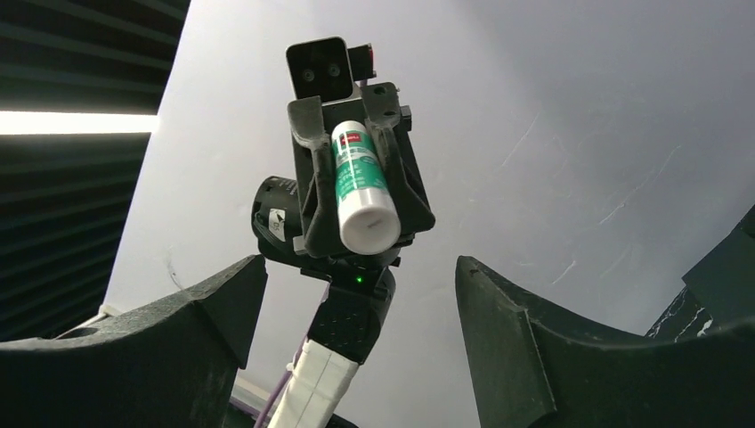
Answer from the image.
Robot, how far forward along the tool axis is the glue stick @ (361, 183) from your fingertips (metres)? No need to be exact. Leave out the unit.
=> 0.01
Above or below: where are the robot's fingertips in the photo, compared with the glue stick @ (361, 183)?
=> Below
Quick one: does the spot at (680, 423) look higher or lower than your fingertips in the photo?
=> Lower
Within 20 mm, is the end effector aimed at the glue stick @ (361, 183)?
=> No
